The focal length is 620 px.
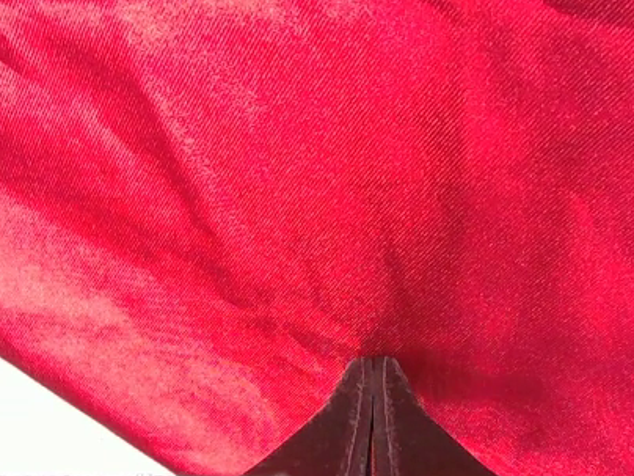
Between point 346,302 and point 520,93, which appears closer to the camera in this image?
point 520,93

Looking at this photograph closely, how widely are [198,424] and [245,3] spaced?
0.11m

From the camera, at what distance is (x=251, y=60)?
123 mm

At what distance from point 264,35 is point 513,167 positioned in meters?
0.05

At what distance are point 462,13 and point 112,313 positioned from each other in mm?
112

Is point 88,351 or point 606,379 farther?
point 88,351

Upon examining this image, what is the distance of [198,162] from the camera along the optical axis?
135mm

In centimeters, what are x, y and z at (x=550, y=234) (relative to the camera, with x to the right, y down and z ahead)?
(4.6, -0.1, 11.9)

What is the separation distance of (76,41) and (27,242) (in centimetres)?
5.5

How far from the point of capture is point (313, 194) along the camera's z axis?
5.11 inches

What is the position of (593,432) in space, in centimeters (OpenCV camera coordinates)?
(6.3, 4.4, 13.2)

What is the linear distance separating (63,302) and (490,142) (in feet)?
0.39

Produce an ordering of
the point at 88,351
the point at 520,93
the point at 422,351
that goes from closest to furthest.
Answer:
the point at 520,93 < the point at 422,351 < the point at 88,351

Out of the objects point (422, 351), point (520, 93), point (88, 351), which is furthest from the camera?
point (88, 351)

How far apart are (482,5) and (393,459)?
78 millimetres

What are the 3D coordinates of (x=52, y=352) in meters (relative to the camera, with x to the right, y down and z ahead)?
(-0.074, 0.033, 0.179)

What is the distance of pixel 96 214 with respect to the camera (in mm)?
152

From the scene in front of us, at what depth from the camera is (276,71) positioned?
122 millimetres

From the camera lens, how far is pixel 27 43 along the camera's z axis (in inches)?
5.43

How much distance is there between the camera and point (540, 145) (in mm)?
114

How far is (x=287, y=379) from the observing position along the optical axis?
0.514 feet

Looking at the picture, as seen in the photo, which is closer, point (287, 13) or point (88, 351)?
point (287, 13)

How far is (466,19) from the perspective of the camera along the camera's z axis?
11.0 centimetres
